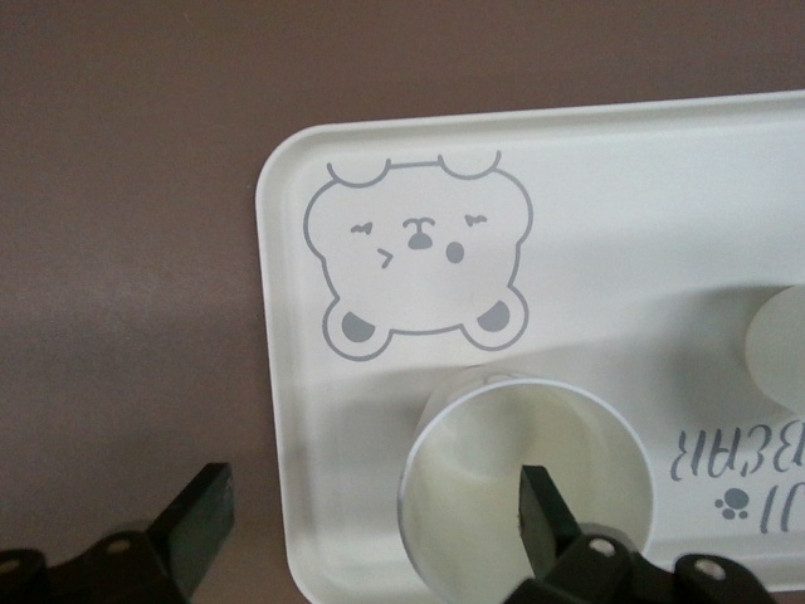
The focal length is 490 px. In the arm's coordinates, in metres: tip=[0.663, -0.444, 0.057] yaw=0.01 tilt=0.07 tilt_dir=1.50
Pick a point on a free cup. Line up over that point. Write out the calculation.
Free cup: pixel (782, 346)
Where the gripper would land: (383, 440)
Offset right in the image ≈ 0.164 m
Offset up in the image ≈ 0.043 m
Image right, in the arm's axes = (cos(yaw), sin(yaw)) = (cos(0.01), sin(0.01)) = (1.000, 0.010)
Image up, in the arm's axes = (-sin(yaw), cos(yaw)) = (-0.010, 1.000)
Move = offset right * image right + offset up * image up = 0.164 * (1.000, 0.010) + 0.043 * (-0.010, 1.000) = (0.164, 0.045) m
Goal = tip + move = (0.663, -0.444) + (0.164, 0.045) = (0.827, -0.399) m
Distance to move = sqrt(0.164^2 + 0.045^2) = 0.170 m
Lined up before moving (within 0.02 m)? 0.170 >= 0.02, so no
